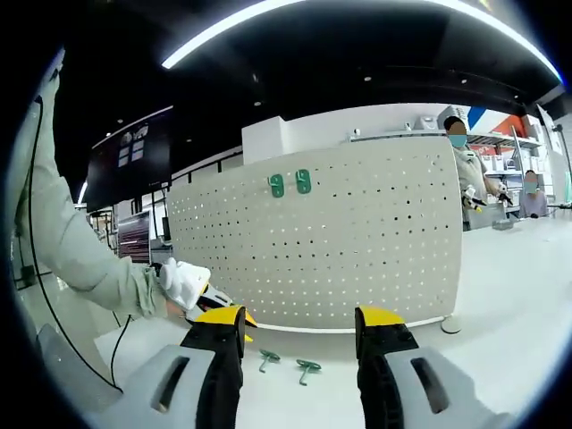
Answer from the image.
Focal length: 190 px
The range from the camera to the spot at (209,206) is 41 cm.
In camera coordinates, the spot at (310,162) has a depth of 33 cm.
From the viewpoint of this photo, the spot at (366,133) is 246 cm away.
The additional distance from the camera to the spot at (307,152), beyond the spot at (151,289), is 10 cm.
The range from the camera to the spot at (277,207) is 36 cm.
